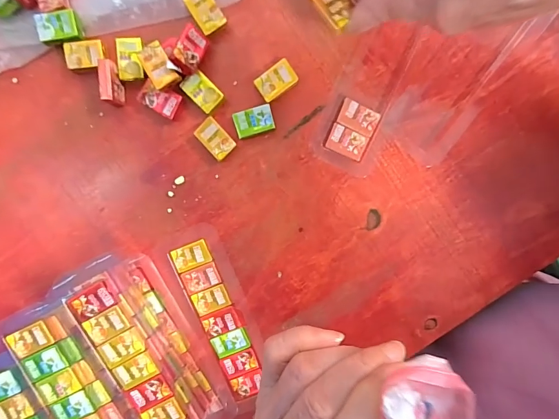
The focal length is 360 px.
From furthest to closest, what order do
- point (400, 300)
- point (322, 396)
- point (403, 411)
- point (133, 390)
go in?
point (400, 300)
point (133, 390)
point (322, 396)
point (403, 411)

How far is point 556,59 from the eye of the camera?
0.777 feet

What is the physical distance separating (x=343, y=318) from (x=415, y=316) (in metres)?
0.053

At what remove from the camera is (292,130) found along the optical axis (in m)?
0.255

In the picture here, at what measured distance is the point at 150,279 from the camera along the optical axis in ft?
0.856

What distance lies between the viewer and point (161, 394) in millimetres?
226

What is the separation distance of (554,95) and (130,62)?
281mm

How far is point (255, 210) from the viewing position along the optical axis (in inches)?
10.20

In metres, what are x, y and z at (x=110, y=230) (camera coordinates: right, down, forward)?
(-0.119, 0.017, 0.268)

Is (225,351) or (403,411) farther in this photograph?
(225,351)

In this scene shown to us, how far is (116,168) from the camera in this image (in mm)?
266

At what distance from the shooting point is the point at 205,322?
257 mm

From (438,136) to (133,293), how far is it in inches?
9.25

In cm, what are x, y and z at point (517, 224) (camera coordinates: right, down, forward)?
(16.8, 1.1, 24.3)

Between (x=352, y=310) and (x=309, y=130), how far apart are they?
131mm

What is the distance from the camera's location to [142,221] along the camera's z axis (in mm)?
267

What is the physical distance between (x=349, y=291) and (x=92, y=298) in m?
0.168

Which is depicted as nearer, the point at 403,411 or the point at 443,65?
the point at 403,411

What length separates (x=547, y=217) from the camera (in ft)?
0.792

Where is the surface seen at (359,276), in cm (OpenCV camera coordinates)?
(5.9, 4.9, 25.4)

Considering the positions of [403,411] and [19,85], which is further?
[19,85]

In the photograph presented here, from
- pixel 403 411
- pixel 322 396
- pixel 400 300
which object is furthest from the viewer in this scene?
pixel 400 300

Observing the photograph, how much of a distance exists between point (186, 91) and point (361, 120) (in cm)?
11.7
